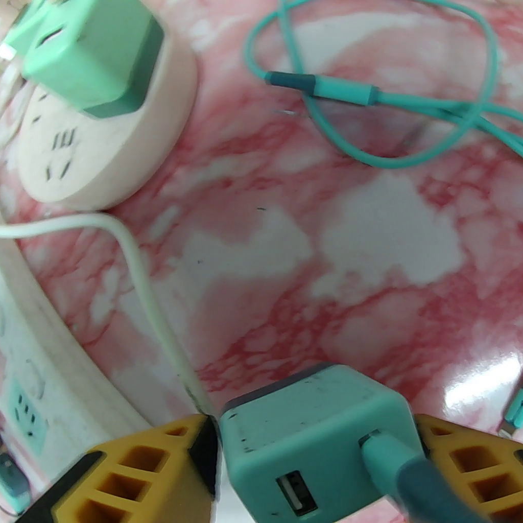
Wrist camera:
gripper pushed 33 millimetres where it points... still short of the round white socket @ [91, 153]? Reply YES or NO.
YES
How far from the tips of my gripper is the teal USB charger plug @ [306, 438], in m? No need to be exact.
0.04
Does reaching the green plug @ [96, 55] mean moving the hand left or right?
left
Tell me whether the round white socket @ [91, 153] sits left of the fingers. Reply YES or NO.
YES
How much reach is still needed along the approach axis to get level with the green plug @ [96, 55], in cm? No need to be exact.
3
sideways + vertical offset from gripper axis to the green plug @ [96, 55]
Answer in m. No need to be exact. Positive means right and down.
(-0.05, -0.10)
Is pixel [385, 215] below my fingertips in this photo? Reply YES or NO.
NO
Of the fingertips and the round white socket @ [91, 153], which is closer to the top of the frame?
the round white socket @ [91, 153]
